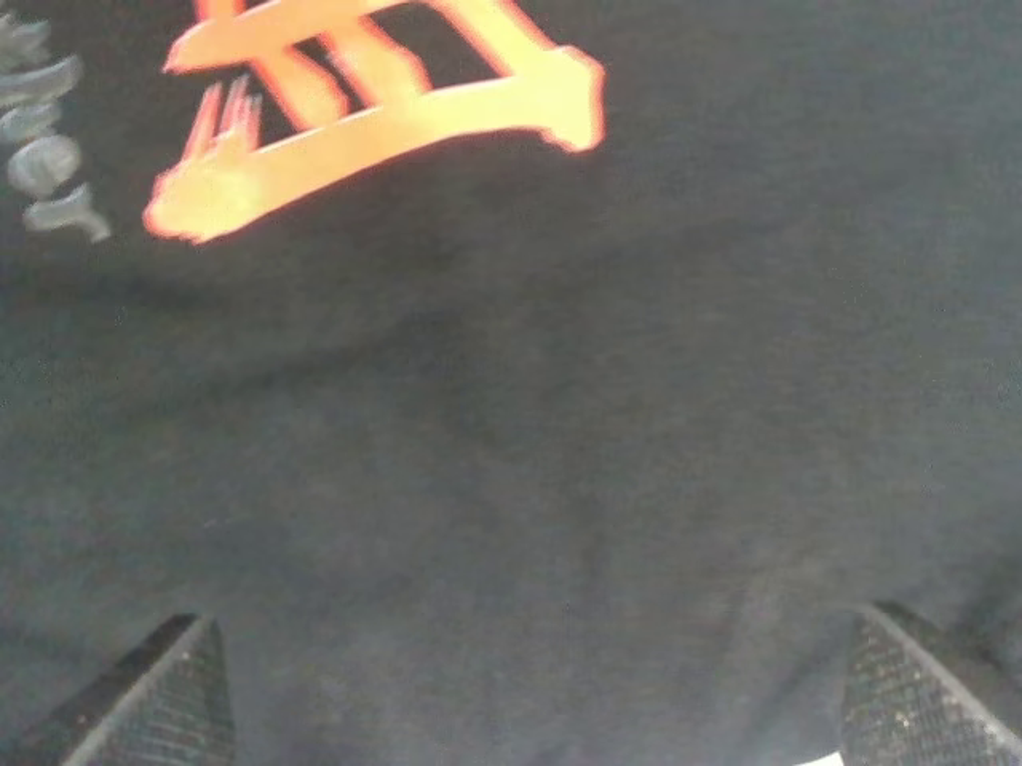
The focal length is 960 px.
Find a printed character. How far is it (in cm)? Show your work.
Pixel: (384, 112)
Endpoints: (195, 122), (604, 122)
Apparent size = 604 - 195 = 409 px
True size ≈ 6.3 cm
Depth = focal length · true size / apparent size = 960 · 6.3 / 409 = 14.8 cm
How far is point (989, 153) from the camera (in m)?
0.156
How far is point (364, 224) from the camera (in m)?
0.153
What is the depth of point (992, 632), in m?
0.168
